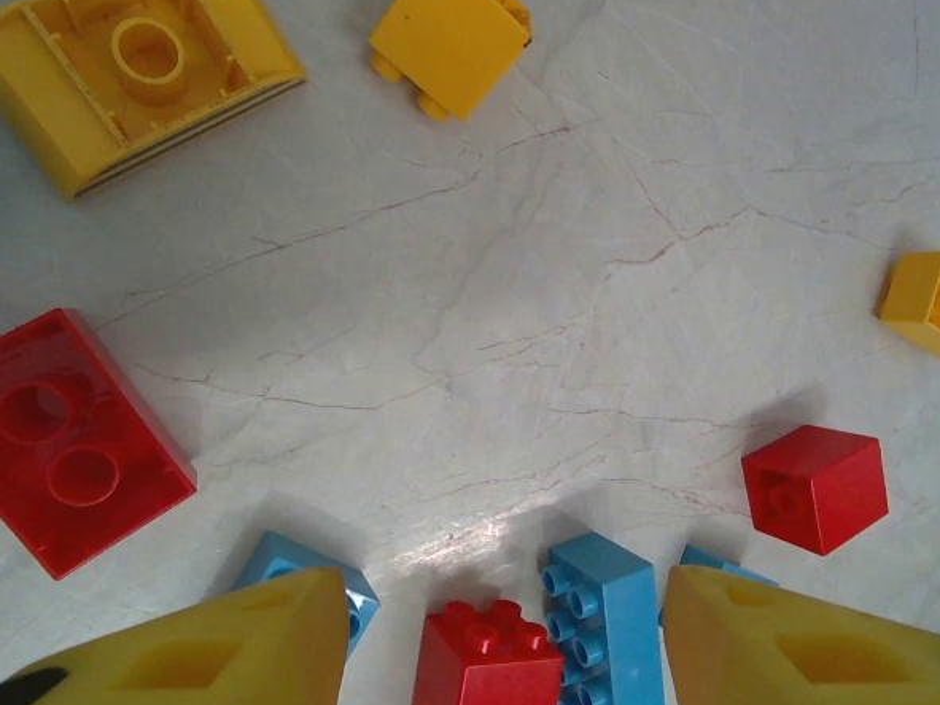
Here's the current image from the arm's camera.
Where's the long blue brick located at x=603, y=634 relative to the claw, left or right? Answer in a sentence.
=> Relative to the gripper, the long blue brick located at x=603, y=634 is on the right.
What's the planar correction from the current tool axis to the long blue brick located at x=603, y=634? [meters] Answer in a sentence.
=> To line the gripper up with the long blue brick located at x=603, y=634 in its own frame, it should move 0.030 meters to the right and 0.080 meters down.
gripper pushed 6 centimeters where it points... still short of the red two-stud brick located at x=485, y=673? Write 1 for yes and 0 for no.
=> 0
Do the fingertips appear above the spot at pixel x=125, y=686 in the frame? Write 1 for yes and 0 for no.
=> 1.
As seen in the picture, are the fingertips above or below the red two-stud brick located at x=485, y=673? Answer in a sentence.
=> The fingertips appear above the red two-stud brick located at x=485, y=673 in the picture.
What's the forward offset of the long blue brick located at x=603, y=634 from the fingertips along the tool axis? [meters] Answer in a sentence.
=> The gripper's remaining advance to be level with the long blue brick located at x=603, y=634 is 0.062 meters.
